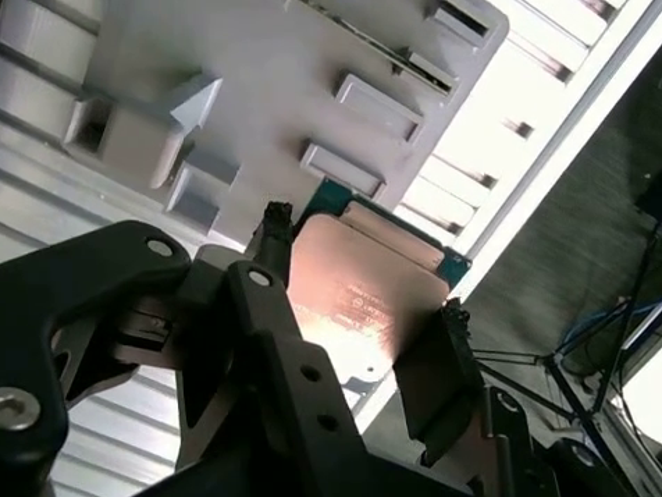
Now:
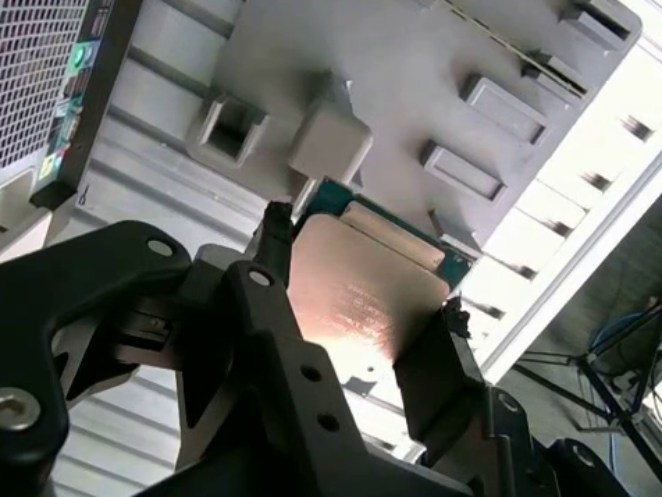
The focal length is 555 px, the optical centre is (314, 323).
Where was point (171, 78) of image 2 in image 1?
[45, 77]
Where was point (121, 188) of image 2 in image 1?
[7, 187]
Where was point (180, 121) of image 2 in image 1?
[56, 120]
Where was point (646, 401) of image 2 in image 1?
[613, 401]
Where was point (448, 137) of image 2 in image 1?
[323, 134]
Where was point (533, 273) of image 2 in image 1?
hidden
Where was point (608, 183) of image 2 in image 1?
[494, 181]
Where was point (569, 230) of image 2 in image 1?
[460, 228]
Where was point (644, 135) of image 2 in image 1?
[526, 133]
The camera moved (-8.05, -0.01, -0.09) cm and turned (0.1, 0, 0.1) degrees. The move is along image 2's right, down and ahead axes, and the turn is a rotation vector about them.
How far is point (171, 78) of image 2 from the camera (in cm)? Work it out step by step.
Match in image 1: (45, 77)
Lens distortion: small
With the camera's turn undone = (45, 77) rotated by (-0.1, 0, -0.1) degrees = (45, 79)
Parallax in x = 45 - 171 = -126 px
Pixels from centre = 45 - 314 = -269 px
Depth = (focal length * move right - pixels from centre * move ahead) / parallax = (555 * (-8.05) - (-269) * (-0.09)) / (-126) = (-4467.75 - 24.21) / (-126) = -4491.96 / (-126) = 35.7 cm
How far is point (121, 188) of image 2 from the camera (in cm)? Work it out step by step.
Match in image 1: (7, 187)
Lens distortion: small
With the camera's turn undone = (7, 187) rotated by (-0.1, 0, -0.1) degrees = (7, 189)
Parallax in x = 7 - 121 = -114 px
Pixels from centre = 7 - 314 = -307 px
Depth = (focal length * move right - pixels from centre * move ahead) / parallax = (555 * (-8.05) - (-307) * (-0.09)) / (-114) = (-4467.75 - 27.63) / (-114) = -4495.38 / (-114) = 39.4 cm
